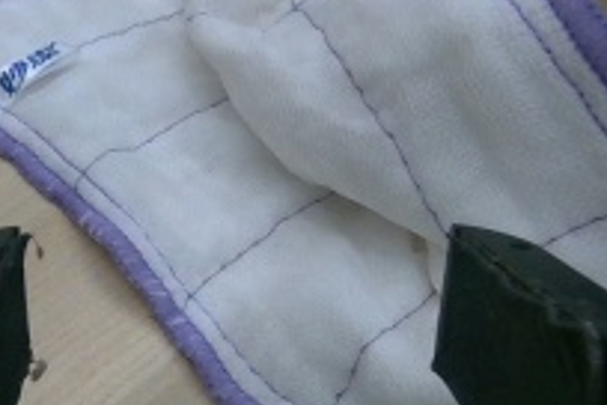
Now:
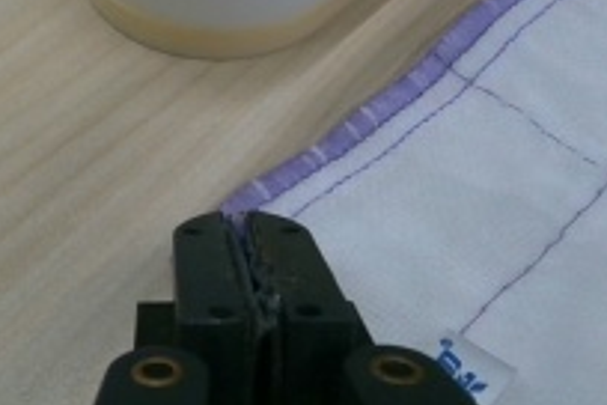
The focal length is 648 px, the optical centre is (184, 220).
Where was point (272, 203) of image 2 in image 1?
out of view
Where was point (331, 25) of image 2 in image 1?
out of view
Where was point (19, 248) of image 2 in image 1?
out of view
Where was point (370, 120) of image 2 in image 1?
out of view
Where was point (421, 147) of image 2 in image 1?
out of view
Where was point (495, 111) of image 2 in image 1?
out of view
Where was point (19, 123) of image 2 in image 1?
out of view
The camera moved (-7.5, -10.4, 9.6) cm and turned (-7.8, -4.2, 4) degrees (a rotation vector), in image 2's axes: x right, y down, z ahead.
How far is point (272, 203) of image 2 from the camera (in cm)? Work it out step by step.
Match in image 1: out of view, so can't triangulate
Depth ≈ 12.5 cm
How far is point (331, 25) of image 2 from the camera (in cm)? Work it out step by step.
Match in image 1: out of view, so can't triangulate
Depth ≈ 15.1 cm
